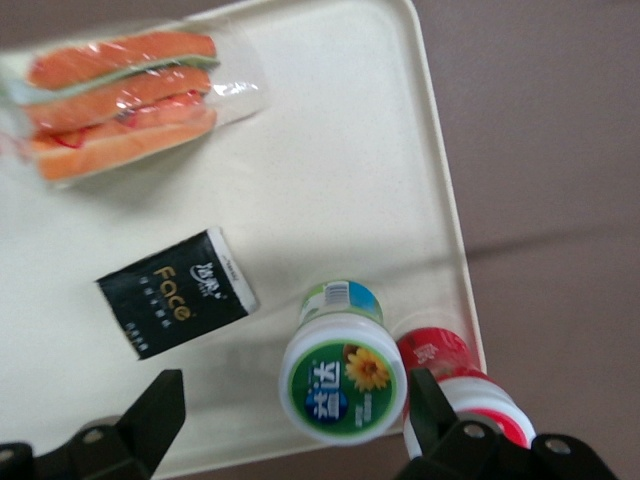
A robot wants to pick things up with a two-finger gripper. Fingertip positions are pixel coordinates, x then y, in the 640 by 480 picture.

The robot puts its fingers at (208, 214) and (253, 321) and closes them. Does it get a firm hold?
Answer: No

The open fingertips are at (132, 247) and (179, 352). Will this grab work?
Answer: Yes

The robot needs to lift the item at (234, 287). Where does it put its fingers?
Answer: [[109, 258], [232, 333]]

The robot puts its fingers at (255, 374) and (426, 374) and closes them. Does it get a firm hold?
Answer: Yes

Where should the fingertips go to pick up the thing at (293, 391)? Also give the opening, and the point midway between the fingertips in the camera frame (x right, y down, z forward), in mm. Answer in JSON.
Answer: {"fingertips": [[265, 355], [415, 353]], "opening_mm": 74, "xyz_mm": [8, 56, 189]}

